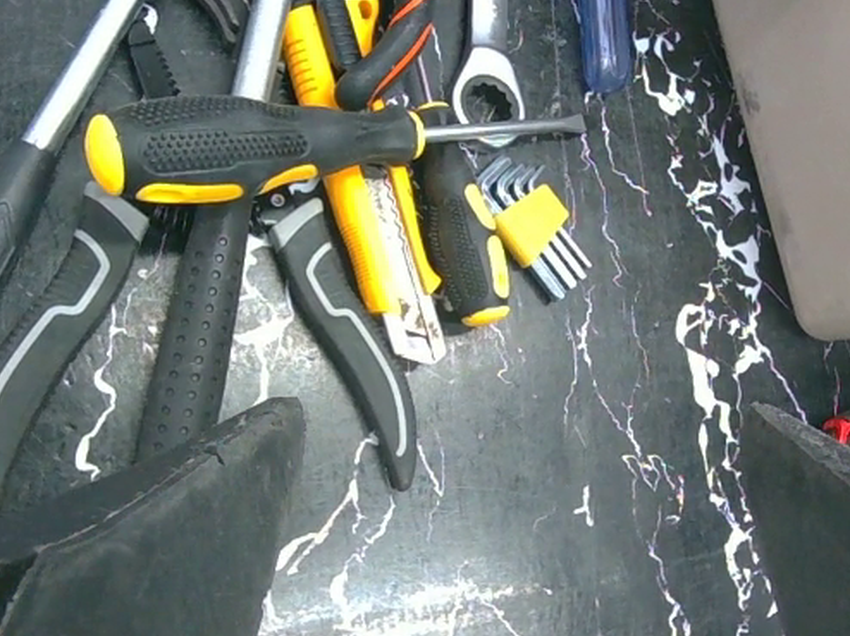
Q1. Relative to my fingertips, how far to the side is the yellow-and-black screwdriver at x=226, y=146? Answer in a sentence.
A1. The left/right displacement of the yellow-and-black screwdriver at x=226, y=146 relative to the tool tip is 8.0 cm left.

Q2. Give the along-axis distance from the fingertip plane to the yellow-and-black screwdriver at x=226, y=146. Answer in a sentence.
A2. Along the gripper's pointing direction, the yellow-and-black screwdriver at x=226, y=146 lies ahead of the fingertips by 8.5 cm.

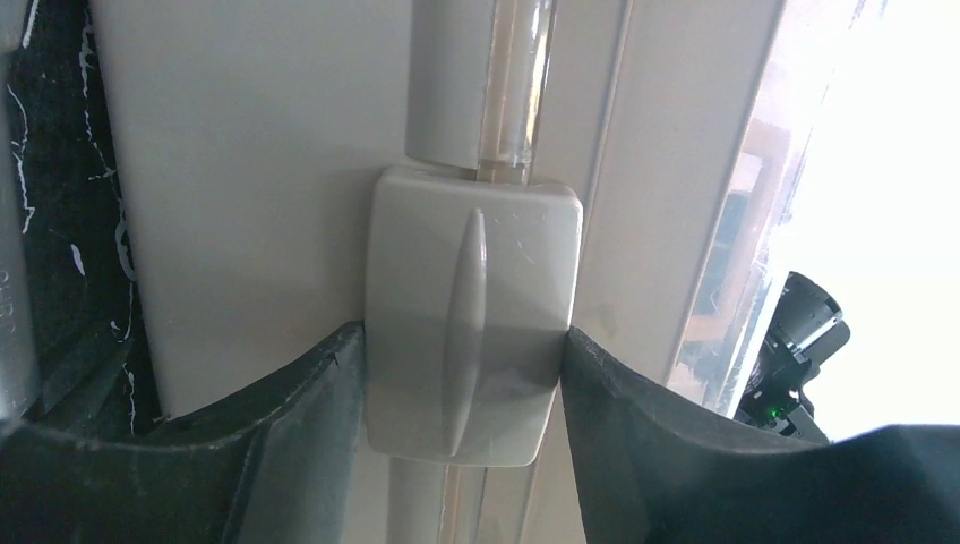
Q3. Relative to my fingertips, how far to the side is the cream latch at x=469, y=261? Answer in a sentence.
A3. The left/right displacement of the cream latch relative to the tool tip is 0.2 cm right.

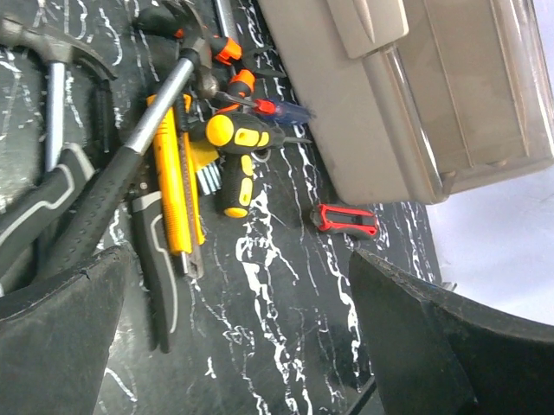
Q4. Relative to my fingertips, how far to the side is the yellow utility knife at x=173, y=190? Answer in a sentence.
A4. The left/right displacement of the yellow utility knife at x=173, y=190 relative to the tool tip is 4.5 cm left.

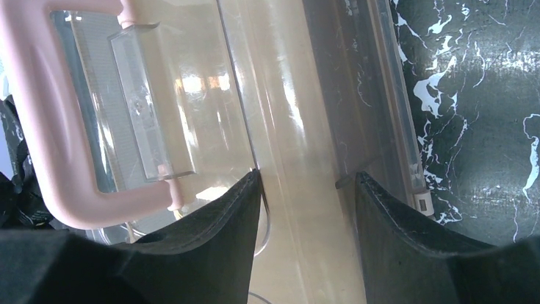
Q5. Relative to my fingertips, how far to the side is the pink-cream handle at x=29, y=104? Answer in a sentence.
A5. The left/right displacement of the pink-cream handle at x=29, y=104 relative to the tool tip is 13.5 cm left.

